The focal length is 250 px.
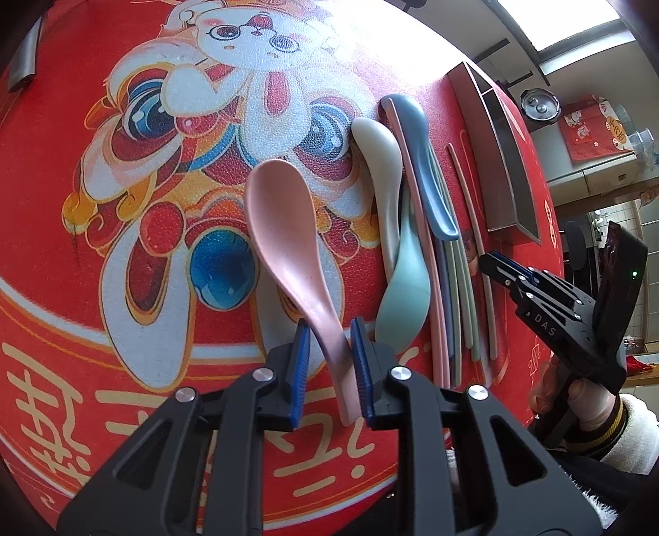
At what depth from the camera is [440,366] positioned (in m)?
0.163

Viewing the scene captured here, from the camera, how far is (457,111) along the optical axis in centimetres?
26.2

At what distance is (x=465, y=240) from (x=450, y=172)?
70 mm

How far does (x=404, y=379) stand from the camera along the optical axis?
7.1 centimetres

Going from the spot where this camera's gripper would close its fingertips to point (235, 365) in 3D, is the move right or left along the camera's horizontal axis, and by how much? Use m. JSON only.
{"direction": "left", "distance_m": 0.046}

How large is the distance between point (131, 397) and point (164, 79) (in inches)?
7.47

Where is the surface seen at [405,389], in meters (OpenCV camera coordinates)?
(0.023, 0.037, 0.068)

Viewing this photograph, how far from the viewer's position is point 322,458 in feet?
0.405

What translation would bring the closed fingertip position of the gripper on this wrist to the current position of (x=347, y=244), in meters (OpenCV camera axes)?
(0.011, -0.047, 0.021)

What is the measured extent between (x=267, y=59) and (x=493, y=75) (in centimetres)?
171.6

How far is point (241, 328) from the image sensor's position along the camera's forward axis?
0.384 feet

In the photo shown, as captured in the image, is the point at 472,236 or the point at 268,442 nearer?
the point at 268,442

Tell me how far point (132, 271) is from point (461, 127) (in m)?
0.356

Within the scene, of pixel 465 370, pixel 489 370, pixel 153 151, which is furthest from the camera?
pixel 489 370

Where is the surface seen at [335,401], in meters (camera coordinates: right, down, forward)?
(0.003, 0.080, 0.133)

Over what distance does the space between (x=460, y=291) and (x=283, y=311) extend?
0.148 meters

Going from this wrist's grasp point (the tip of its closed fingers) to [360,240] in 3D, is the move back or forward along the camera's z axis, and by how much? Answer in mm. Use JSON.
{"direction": "forward", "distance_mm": 26}

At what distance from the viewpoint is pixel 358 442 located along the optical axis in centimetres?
13.5

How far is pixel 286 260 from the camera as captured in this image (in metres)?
0.113

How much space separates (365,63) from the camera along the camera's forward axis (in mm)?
193

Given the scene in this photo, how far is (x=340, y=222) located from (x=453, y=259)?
0.097m

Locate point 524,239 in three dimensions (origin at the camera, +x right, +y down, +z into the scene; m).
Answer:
(0.229, -0.030, 0.234)

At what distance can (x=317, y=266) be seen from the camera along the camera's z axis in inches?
4.79

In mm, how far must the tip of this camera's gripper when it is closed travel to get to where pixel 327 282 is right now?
28

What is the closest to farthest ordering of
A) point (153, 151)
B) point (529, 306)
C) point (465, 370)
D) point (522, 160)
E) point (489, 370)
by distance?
point (153, 151), point (529, 306), point (465, 370), point (489, 370), point (522, 160)

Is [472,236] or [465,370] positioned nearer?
[465,370]

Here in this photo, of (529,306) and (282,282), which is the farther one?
(529,306)
